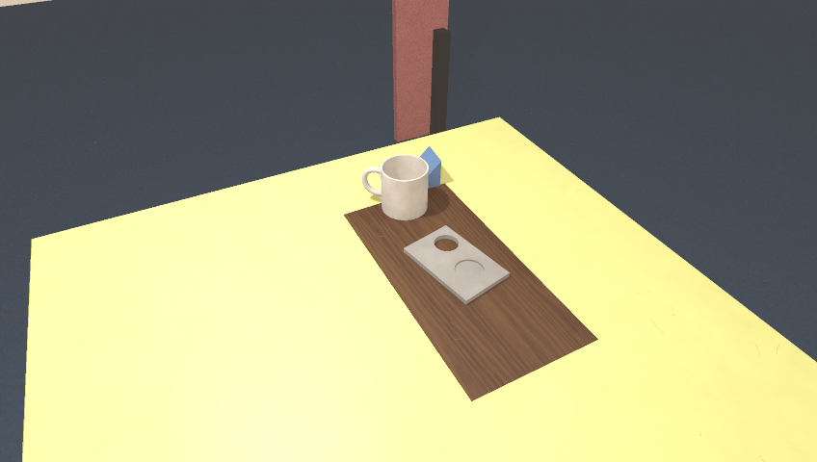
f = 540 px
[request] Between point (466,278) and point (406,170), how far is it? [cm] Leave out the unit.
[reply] 24.2
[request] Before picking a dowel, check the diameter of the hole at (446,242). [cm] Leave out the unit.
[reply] 4.0
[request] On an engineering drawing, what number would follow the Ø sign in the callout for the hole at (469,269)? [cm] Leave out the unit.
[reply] 4.5
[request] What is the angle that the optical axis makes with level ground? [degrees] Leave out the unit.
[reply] 41
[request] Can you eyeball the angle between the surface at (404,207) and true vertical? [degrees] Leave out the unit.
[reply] 0
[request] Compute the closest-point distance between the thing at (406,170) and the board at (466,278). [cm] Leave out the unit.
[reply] 5.2
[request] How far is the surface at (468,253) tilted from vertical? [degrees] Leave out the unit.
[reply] 90
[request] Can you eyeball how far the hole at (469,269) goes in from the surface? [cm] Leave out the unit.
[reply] 0.4
